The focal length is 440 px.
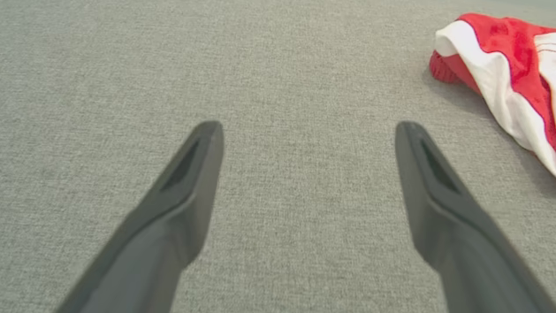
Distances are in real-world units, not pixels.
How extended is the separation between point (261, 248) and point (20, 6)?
325 mm

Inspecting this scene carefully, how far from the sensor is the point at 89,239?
0.21m

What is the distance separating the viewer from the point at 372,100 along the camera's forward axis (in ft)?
0.97

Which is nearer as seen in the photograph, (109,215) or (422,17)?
(109,215)

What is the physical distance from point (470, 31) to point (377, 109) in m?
0.08

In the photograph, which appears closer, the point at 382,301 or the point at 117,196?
the point at 382,301

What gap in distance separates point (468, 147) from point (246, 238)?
5.95 inches

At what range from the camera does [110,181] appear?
23.6 cm

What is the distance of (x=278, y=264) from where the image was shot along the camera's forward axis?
0.21 metres

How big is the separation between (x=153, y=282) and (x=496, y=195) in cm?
22.5

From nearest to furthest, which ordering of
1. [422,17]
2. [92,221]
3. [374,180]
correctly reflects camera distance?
1. [92,221]
2. [374,180]
3. [422,17]

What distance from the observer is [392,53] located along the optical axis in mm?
341

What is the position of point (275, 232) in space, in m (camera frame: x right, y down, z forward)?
(-0.001, 0.038, 0.223)

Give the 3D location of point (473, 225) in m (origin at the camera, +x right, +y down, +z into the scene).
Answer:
(0.034, 0.012, 0.076)

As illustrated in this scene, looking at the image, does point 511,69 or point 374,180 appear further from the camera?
point 511,69

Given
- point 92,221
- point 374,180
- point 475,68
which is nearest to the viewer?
point 92,221

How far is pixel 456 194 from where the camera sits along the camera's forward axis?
0.267 ft

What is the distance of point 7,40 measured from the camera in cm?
33.1

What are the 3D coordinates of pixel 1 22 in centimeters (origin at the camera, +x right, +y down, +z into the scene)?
(-23.0, -11.1, 35.4)

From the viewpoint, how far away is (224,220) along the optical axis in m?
0.23

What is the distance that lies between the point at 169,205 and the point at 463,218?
2.08 inches

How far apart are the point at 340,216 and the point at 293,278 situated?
0.139ft

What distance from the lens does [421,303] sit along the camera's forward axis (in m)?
0.20
